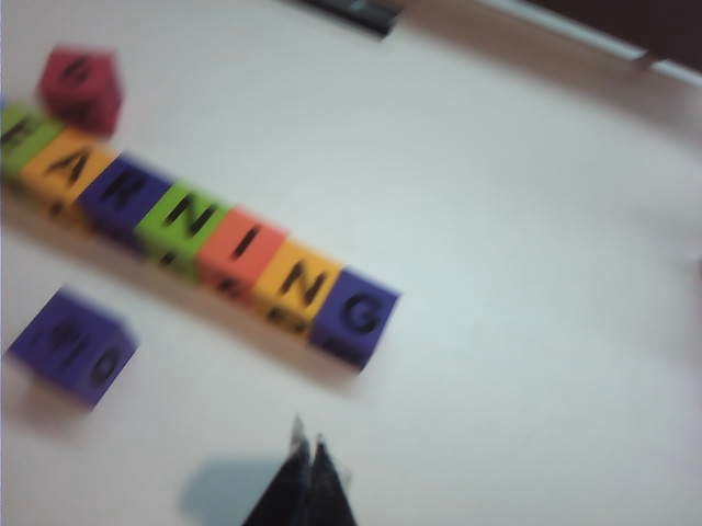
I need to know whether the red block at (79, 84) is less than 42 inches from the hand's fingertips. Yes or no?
Yes

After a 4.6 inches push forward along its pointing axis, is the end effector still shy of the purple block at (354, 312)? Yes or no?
Yes

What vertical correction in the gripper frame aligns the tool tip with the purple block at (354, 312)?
5.8 inches down

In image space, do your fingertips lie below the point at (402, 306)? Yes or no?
Yes

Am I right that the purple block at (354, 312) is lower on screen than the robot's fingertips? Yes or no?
No

